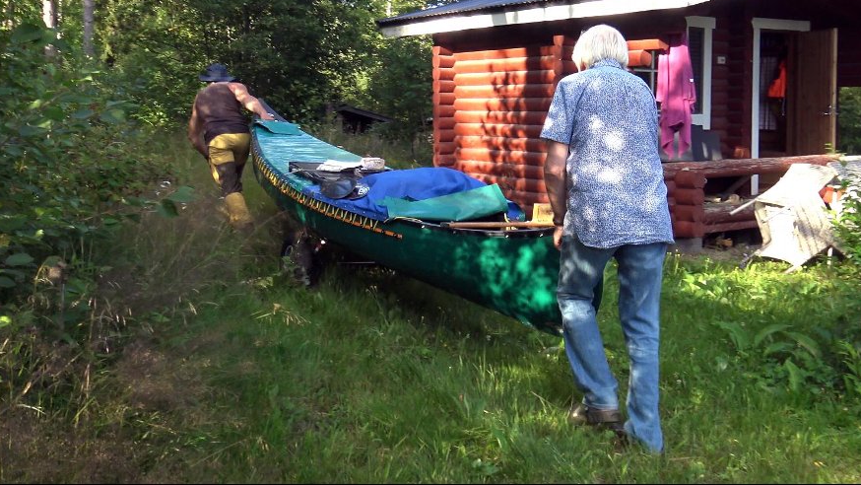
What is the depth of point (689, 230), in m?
8.664
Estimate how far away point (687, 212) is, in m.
8.648
